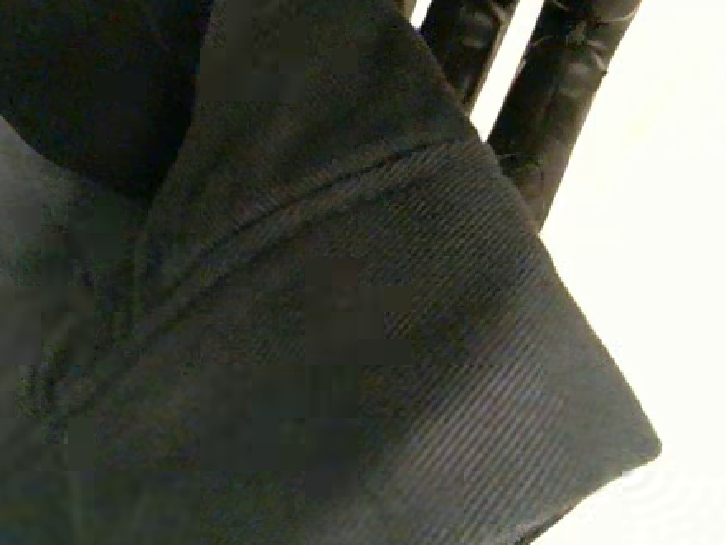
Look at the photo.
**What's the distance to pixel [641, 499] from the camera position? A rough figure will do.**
0.62 meters

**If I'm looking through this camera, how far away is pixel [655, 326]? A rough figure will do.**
0.61 meters

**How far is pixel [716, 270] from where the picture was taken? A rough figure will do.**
0.58 meters

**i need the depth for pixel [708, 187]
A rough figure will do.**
0.58 meters

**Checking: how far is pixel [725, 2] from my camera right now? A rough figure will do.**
0.57 meters

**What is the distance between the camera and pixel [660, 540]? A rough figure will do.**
0.62 meters

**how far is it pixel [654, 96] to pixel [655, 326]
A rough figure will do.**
0.21 meters

